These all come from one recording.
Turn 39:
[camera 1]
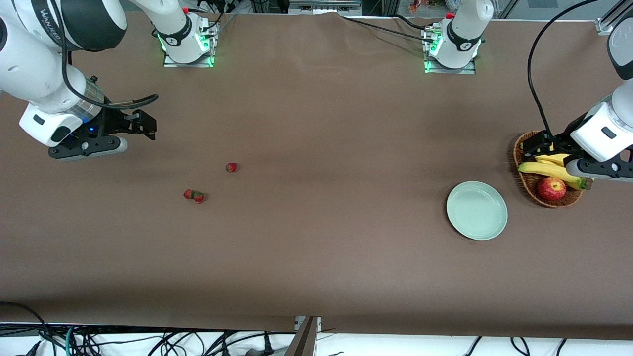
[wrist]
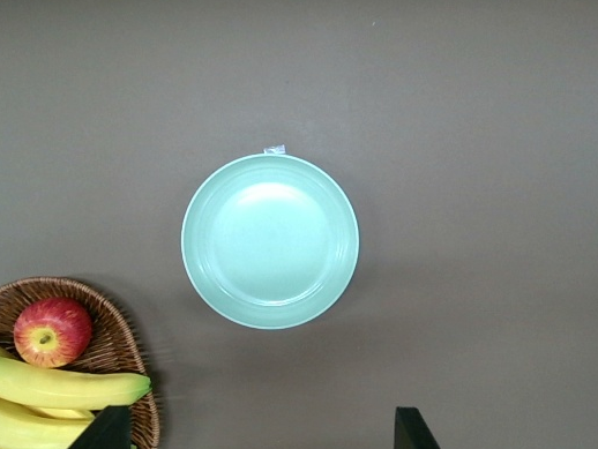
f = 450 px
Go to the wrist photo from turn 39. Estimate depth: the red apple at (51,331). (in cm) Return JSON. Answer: {"estimate_cm": 45.3}
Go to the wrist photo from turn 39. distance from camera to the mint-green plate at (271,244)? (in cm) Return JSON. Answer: {"estimate_cm": 51.6}
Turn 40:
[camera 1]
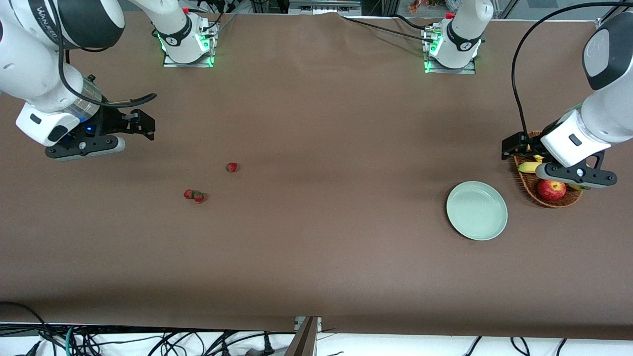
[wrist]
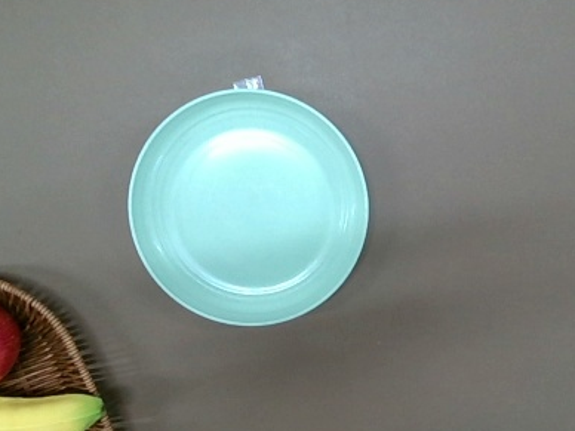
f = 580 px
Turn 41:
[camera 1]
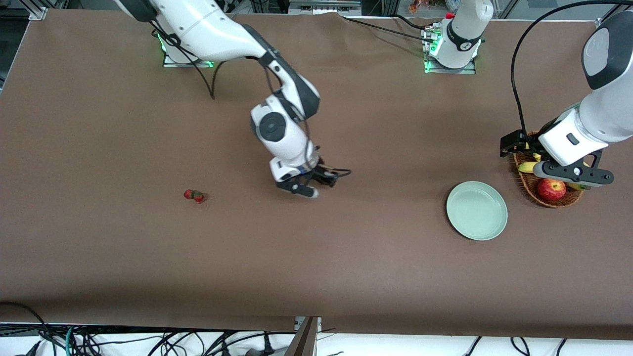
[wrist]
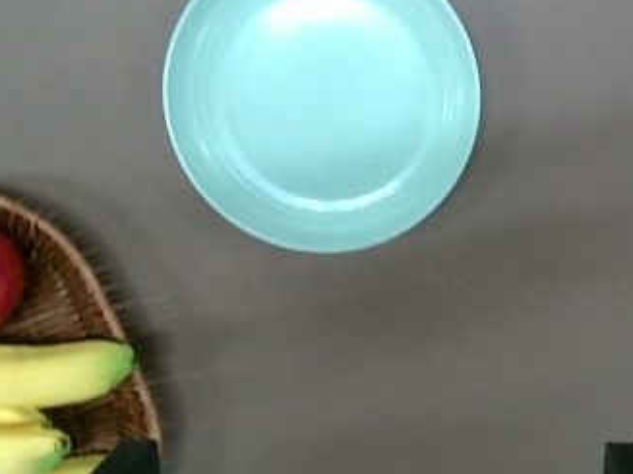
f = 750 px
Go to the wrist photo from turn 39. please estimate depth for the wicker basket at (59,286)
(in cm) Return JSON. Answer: {"estimate_cm": 49.1}
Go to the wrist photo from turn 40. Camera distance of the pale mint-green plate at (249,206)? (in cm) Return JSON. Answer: {"estimate_cm": 49.6}
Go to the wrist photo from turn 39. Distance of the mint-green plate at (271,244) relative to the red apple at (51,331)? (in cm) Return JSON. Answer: {"estimate_cm": 25.1}
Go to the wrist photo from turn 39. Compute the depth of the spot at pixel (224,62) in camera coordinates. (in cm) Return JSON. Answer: {"estimate_cm": 50.9}
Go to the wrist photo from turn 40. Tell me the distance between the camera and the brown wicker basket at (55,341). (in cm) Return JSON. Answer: {"estimate_cm": 50.6}
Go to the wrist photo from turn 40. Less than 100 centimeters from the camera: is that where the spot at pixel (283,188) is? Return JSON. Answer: {"estimate": true}
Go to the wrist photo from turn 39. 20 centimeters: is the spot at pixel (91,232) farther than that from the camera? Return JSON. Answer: {"estimate": true}
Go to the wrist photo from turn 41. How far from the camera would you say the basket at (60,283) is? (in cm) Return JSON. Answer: {"estimate_cm": 53.8}
